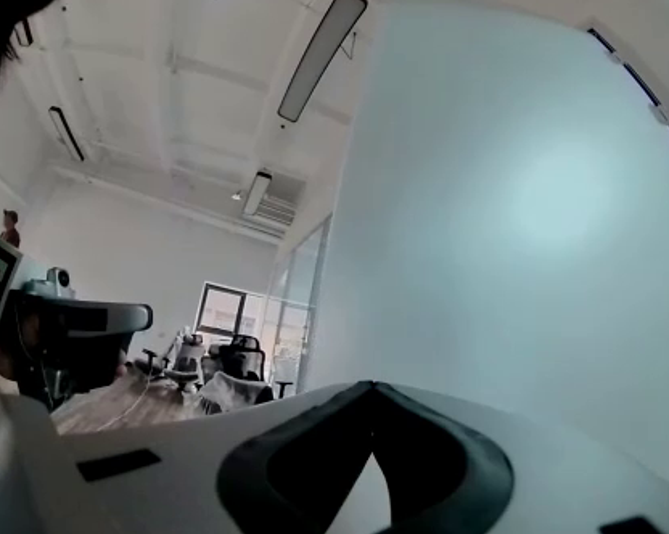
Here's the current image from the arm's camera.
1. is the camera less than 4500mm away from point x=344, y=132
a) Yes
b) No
a
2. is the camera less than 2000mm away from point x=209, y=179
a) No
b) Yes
a
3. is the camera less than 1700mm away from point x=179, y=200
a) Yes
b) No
b
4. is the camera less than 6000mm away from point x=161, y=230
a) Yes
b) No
a
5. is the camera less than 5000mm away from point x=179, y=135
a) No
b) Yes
b
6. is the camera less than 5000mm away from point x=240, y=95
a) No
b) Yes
b
